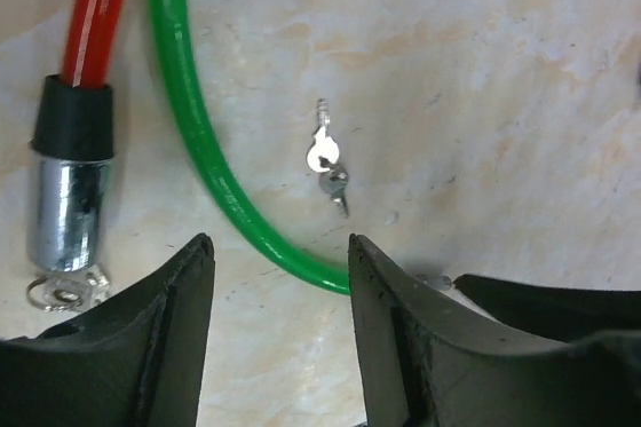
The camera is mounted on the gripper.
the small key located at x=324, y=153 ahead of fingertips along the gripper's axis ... 2.4 in
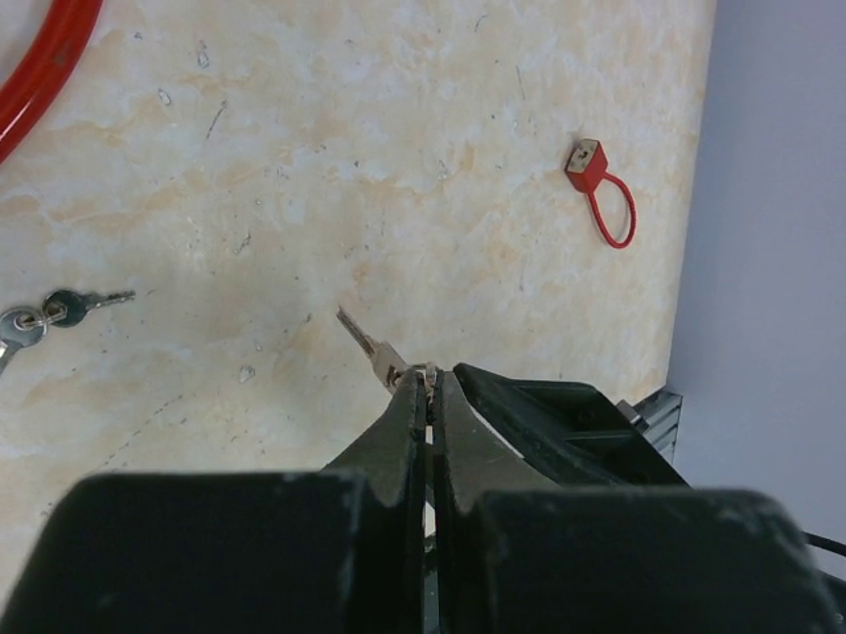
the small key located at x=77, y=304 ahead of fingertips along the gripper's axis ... 2.0 in
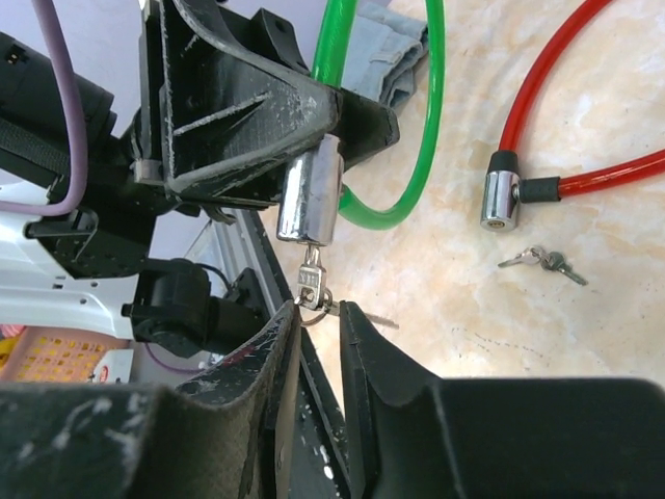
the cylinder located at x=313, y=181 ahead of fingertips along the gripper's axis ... 1.3 in
